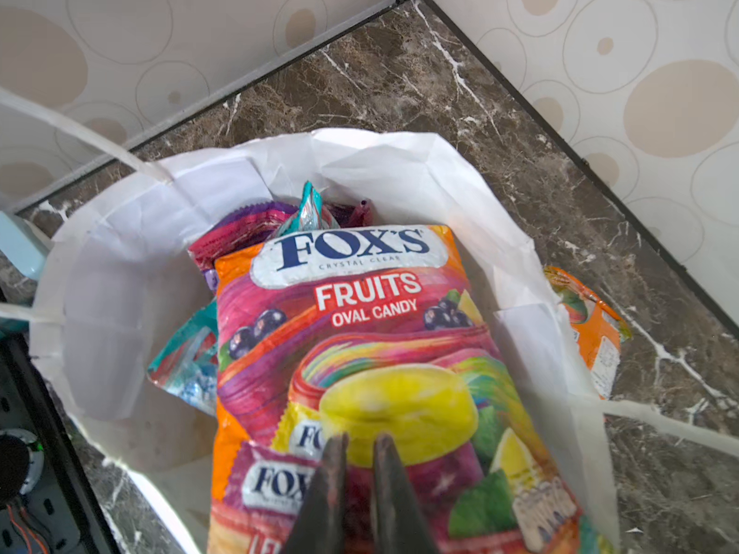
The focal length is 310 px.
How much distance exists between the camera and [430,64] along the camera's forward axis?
488mm

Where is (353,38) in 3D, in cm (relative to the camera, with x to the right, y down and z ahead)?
(-2.7, -35.2, 48.8)

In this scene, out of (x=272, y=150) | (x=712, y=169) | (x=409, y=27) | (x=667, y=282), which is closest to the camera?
(x=272, y=150)

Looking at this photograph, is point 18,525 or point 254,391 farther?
point 18,525

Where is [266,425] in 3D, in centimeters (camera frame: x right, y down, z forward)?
(-3.4, 4.5, 10.1)

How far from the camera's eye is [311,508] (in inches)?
2.56

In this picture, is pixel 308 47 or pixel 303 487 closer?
pixel 303 487

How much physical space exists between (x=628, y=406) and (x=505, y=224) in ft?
1.266

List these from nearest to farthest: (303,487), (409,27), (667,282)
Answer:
(303,487), (667,282), (409,27)

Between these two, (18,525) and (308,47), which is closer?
(18,525)

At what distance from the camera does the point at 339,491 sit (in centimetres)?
7.2

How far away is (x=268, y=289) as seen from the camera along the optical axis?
0.129 meters

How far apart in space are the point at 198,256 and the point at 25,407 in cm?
35.0

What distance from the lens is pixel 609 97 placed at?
423mm

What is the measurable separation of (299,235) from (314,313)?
1.60 inches

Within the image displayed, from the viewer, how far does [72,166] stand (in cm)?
43.3

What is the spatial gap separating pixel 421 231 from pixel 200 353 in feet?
0.374

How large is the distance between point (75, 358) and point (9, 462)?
321 mm

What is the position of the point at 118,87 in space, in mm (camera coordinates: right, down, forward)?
(-332, -233, 398)

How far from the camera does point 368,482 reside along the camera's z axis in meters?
0.093

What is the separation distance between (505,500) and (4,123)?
57.9 cm

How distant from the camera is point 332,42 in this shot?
1.585 feet

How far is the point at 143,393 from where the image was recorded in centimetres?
13.7
